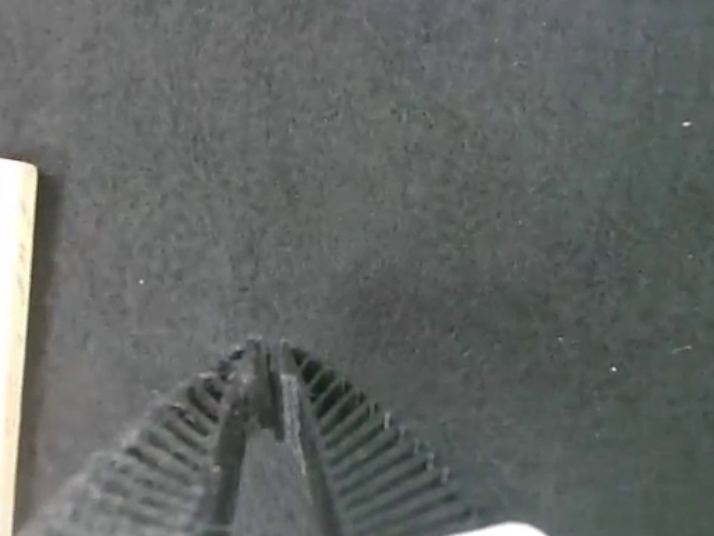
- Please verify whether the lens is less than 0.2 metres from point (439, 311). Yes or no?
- yes
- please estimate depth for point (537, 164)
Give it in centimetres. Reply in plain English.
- The camera is separated from point (537, 164) by 15.7 centimetres.
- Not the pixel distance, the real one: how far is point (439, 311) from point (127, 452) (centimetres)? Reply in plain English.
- Point (127, 452) lies at a distance from point (439, 311) of about 8.6 centimetres.
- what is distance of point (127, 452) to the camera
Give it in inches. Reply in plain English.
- Point (127, 452) is at a depth of 3.6 inches.
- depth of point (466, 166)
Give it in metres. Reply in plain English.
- Point (466, 166) sits 0.155 metres from the camera.
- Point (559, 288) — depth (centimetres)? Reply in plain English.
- The camera sees point (559, 288) at a depth of 15.9 centimetres.
